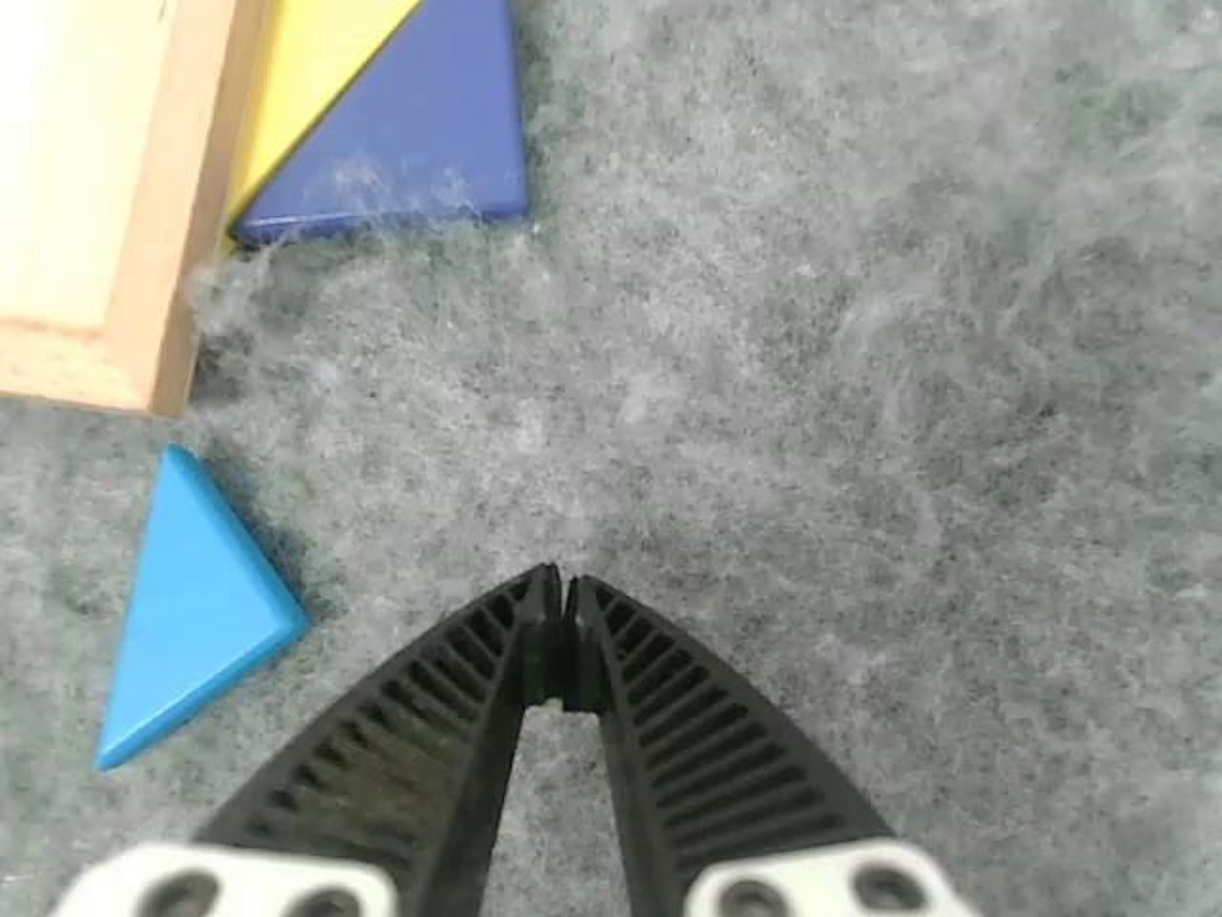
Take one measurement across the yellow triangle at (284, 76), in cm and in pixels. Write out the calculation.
Real size ≈ 1.5 cm
Edge pixels: (256, 53), (324, 111)
Apparent size = √((324 − 256)² + (111 − 53)²) = 89 px
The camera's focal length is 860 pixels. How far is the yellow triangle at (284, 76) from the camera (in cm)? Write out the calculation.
Distance from the camera = focal length × real size ÷ apparent size = 860 × 1.5 ÷ 89 = 14.5 cm
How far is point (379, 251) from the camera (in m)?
0.143
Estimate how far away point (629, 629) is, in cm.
11.3
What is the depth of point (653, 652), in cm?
11.0
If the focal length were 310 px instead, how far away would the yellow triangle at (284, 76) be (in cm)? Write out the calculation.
Distance from the camera = focal length × real size ÷ apparent size = 310 × 1.5 ÷ 89 = 5.2 cm
